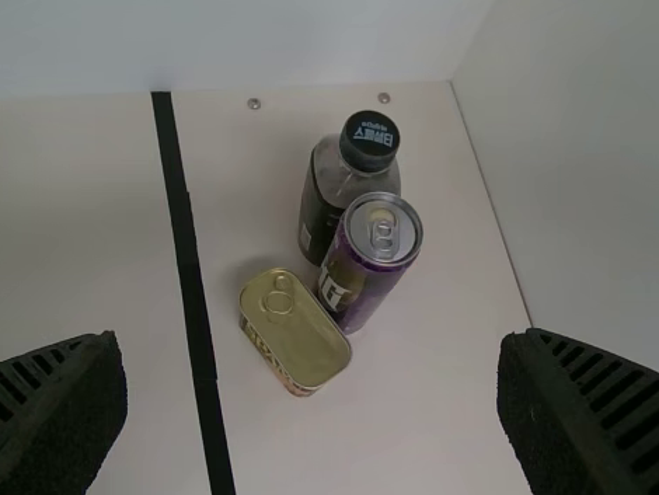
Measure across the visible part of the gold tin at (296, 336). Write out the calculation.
Real size ≈ 10.2 cm
Edge pixels: (252, 277), (329, 380)
Size in the image = √((329 − 252)² + (380 − 277)²) = 129 px
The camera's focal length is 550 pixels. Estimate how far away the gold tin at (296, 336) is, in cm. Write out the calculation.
Depth = focal length × real size / size in the image = 550 × 10.2 / 129 = 43.5 cm
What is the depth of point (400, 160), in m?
0.57
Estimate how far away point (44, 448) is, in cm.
8.0
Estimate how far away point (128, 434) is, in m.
0.43
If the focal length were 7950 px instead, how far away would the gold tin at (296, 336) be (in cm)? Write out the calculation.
Depth = focal length × real size / size in the image = 7950 × 10.2 / 129 = 628.6 cm
